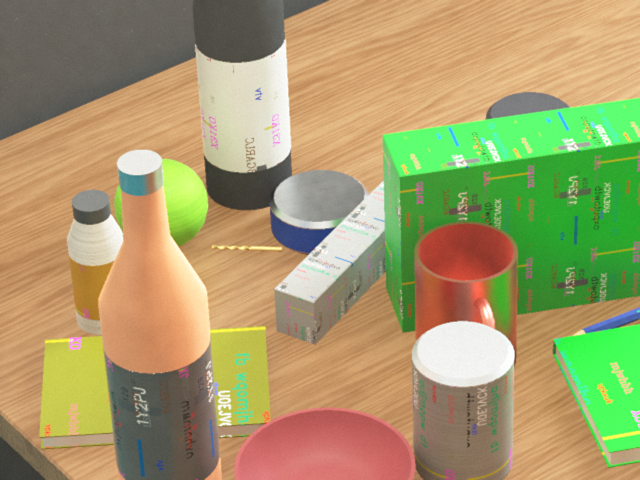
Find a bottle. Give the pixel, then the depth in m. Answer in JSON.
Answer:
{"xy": [157, 341], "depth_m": 1.639}

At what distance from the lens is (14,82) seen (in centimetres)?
217.6

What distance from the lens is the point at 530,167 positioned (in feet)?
6.078

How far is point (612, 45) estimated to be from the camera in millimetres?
2268

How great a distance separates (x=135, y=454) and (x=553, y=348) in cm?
37.2

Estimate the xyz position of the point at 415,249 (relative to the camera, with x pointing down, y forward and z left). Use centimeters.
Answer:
(0.7, 183.7, -7.3)

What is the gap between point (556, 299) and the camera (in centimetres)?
193.5

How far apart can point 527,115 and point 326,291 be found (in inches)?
8.36

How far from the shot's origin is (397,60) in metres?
2.260

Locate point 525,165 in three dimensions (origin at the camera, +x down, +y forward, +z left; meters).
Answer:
(-0.058, 1.851, -0.159)

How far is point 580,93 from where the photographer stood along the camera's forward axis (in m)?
2.202

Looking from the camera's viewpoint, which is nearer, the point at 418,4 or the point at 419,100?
the point at 419,100

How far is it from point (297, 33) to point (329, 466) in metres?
0.636

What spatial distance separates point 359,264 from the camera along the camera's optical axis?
194.2 cm

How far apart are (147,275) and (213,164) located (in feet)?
1.448

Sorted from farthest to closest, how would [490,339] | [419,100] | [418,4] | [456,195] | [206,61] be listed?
1. [418,4]
2. [419,100]
3. [206,61]
4. [456,195]
5. [490,339]

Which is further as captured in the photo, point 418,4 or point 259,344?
point 418,4

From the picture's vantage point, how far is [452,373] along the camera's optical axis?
1706 mm
